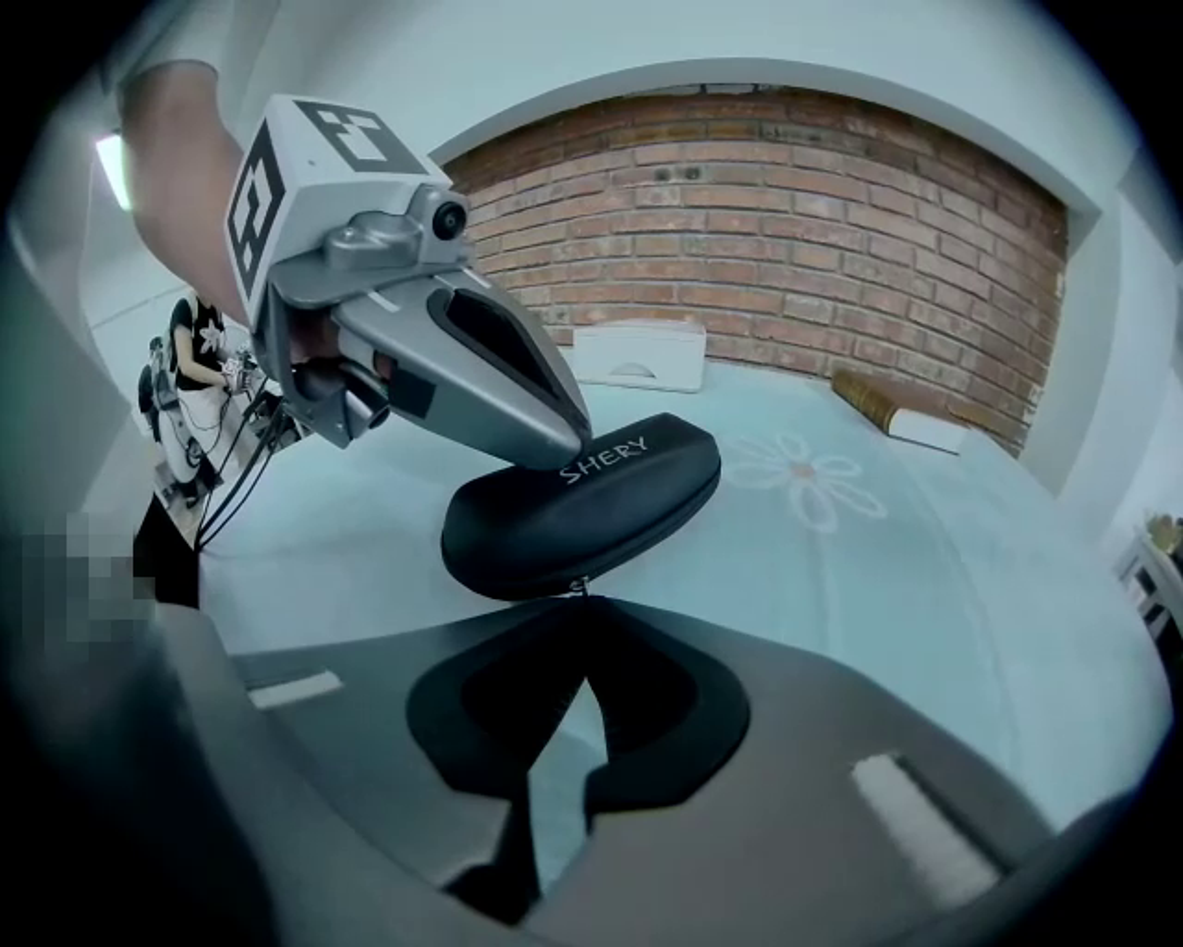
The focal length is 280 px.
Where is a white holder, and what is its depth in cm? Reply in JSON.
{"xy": [636, 352], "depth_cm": 40.3}
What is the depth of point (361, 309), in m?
0.075
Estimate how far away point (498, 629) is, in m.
0.072
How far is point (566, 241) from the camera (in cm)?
65.3
